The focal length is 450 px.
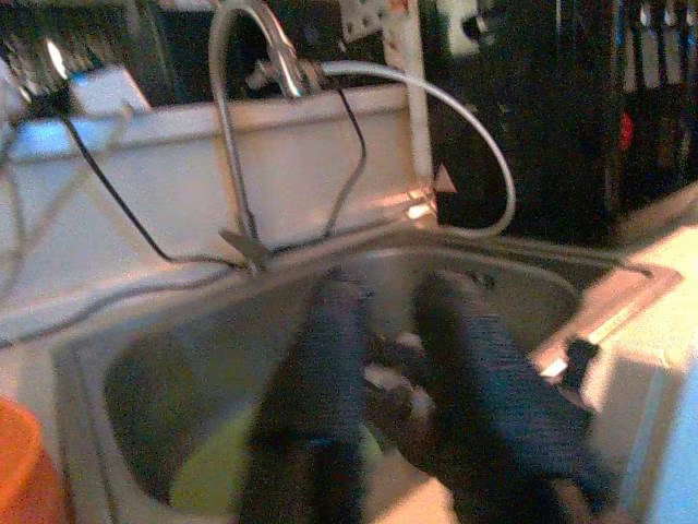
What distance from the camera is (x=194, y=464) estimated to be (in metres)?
0.496

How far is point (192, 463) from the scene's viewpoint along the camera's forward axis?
498 millimetres

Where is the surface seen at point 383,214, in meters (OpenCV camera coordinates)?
(0.052, -0.090, 0.811)

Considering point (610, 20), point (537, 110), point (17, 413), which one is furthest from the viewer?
point (537, 110)

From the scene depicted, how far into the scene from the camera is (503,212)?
626 millimetres

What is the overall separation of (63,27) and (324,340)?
2.203 feet

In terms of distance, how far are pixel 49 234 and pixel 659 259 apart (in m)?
0.694

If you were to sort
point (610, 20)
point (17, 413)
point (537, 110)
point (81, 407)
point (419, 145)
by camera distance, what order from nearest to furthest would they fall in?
point (17, 413)
point (81, 407)
point (610, 20)
point (537, 110)
point (419, 145)

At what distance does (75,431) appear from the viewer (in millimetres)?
339

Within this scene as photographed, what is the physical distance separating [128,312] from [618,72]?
641 mm

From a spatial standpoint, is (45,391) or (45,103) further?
(45,103)

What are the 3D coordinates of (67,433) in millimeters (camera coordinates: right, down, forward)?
(-223, 131, 338)

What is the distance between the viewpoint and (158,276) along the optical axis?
23.09 inches

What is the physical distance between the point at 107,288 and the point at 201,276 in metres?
0.116

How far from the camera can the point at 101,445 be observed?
1.042 ft

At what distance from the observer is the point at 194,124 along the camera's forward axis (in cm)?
56.6

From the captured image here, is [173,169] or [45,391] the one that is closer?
[45,391]

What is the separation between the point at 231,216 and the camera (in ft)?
2.078

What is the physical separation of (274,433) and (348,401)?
12 mm

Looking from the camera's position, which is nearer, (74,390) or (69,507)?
(69,507)

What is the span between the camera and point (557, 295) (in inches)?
19.43

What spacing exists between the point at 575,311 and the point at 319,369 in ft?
1.410

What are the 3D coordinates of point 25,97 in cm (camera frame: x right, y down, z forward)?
(-36.2, -18.3, 47.9)
